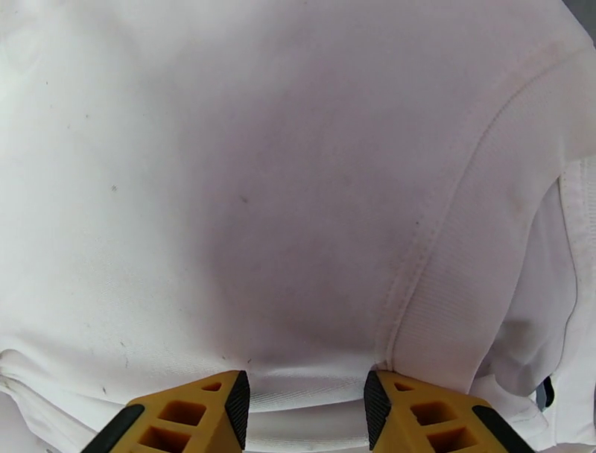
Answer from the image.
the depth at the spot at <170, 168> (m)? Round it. Roughly 0.08 meters
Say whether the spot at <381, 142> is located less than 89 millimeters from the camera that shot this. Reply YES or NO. YES
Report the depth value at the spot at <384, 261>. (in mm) Roughly 79 millimeters
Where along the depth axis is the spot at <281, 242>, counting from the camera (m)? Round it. Roughly 0.08 meters
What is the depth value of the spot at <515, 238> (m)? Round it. Roughly 0.07 meters
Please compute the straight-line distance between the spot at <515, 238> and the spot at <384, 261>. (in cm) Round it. Roughly 4 centimeters
